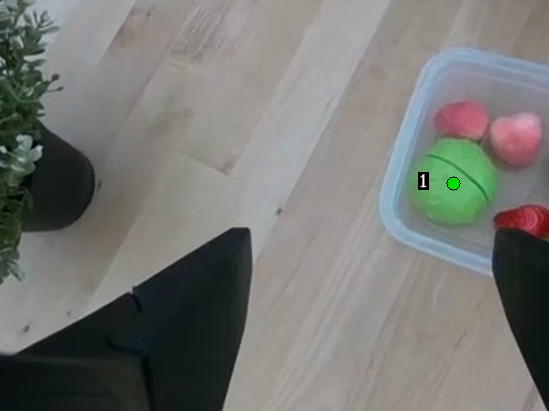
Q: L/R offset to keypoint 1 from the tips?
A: About 0.061m right.
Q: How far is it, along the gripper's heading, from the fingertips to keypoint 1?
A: Looks like 0.173m.
